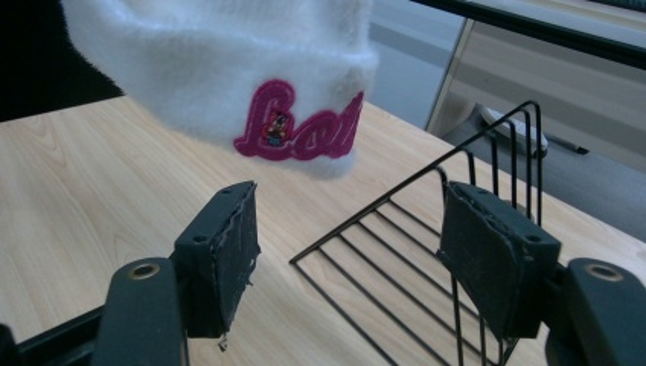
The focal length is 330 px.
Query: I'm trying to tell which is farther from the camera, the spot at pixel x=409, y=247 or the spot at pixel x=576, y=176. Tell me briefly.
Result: The spot at pixel x=576, y=176 is further.
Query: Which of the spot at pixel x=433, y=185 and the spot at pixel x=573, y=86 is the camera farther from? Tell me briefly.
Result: It's the spot at pixel x=573, y=86.
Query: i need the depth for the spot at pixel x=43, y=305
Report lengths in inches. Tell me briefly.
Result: 10.5 inches.
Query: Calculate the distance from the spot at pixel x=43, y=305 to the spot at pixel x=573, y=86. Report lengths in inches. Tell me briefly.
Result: roughly 59.1 inches
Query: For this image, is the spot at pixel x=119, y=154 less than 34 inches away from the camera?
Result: yep
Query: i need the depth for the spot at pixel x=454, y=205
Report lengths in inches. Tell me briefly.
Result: I'd say 3.7 inches.
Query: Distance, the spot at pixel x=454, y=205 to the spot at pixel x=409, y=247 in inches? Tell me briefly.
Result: I get 11.0 inches.
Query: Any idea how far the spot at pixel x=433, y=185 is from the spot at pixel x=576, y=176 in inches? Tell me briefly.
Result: Looks like 63.7 inches.
